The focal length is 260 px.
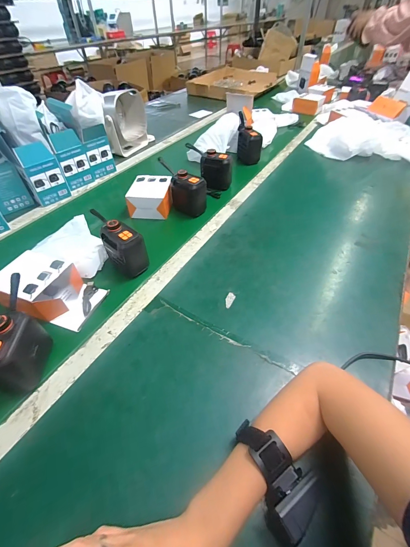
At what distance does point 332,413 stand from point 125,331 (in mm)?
324

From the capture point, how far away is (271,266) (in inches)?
20.95

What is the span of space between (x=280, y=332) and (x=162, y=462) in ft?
0.822

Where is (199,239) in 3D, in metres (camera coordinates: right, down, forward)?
(-0.012, -0.081, 0.607)

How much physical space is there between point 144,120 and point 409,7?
4.550 ft

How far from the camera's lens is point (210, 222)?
2.131 ft

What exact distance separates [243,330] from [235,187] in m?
0.677

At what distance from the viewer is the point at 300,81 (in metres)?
1.583

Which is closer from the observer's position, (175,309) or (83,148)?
(175,309)

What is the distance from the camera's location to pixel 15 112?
1.967ft

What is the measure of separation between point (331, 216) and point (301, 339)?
0.408m

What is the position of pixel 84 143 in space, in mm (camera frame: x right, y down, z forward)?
(-347, -375, 737)

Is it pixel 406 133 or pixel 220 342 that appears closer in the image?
pixel 220 342

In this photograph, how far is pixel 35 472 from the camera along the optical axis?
30.7 cm

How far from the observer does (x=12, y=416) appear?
1.166 feet

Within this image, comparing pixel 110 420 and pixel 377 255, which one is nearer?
pixel 110 420

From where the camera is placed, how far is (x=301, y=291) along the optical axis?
48.4cm

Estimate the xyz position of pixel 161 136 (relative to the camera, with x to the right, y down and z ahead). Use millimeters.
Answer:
(-183, -581, 1086)

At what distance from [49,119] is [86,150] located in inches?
4.29

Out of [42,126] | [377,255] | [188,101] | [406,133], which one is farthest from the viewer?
[188,101]

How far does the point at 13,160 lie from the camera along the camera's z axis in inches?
24.91

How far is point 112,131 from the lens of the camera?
0.872 meters

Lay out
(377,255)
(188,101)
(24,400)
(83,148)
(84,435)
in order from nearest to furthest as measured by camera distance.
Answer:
(84,435)
(24,400)
(377,255)
(83,148)
(188,101)
